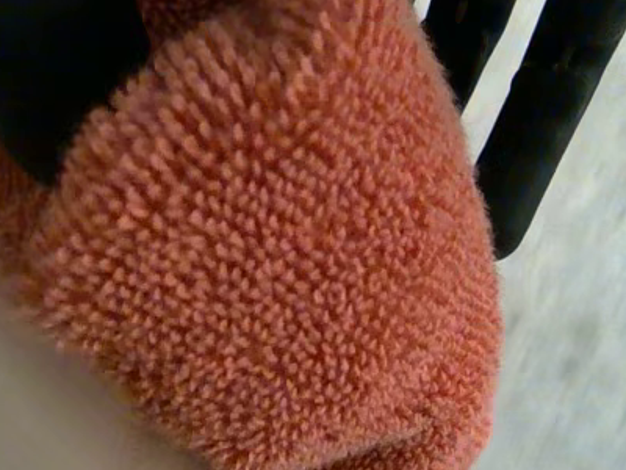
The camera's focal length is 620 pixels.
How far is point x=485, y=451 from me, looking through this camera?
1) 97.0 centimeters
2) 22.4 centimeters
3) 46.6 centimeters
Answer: 3
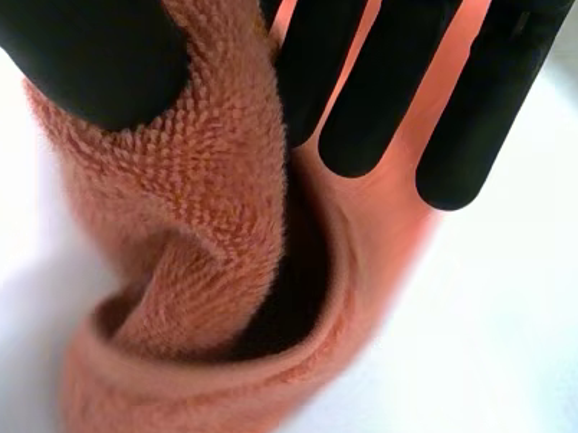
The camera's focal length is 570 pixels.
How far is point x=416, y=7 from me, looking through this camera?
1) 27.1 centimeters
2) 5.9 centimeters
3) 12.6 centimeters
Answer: 3
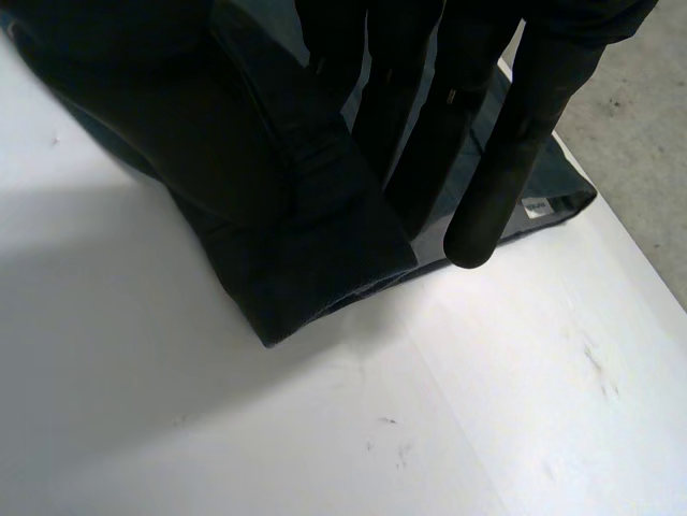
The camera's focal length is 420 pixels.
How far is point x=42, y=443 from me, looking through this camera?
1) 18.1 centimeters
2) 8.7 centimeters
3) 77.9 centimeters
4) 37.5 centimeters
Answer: 2
